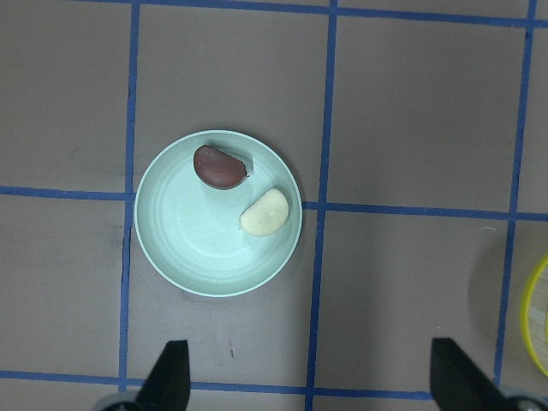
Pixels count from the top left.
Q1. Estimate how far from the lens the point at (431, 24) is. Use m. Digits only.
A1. 0.491

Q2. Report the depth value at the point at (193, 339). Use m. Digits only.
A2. 0.508

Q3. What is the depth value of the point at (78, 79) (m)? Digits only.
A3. 0.490

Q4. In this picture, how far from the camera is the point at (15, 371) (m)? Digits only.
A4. 0.510

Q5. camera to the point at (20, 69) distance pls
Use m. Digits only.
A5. 0.489

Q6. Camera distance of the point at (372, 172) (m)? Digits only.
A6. 0.499

